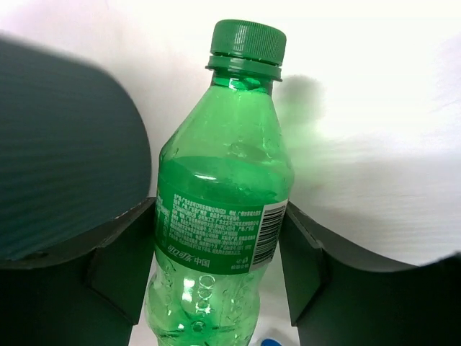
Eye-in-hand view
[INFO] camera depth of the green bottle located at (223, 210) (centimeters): 10
